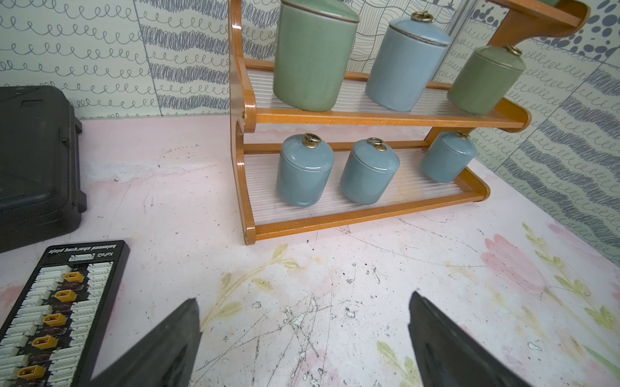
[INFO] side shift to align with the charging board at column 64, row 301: Left 22.1cm
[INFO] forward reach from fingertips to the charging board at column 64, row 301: 7.1cm
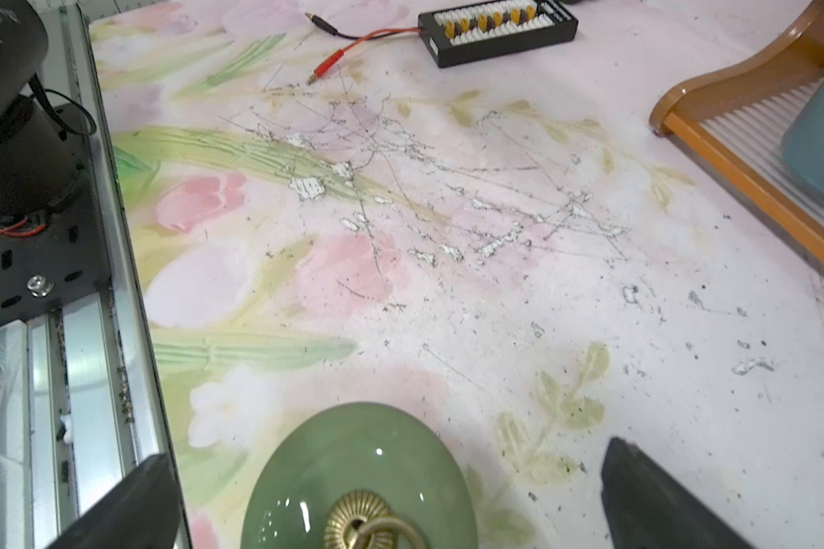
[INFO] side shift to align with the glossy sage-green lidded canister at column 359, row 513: Left 0.8cm
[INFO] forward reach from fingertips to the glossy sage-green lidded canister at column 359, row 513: 1.7cm
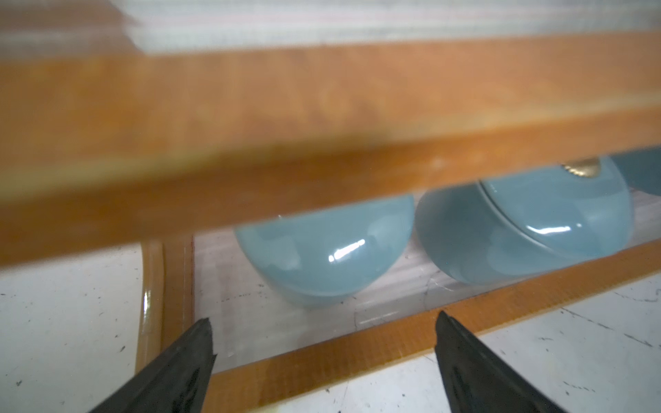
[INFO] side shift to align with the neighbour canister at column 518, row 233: Right 8.3cm
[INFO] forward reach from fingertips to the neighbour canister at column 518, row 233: 2.1cm
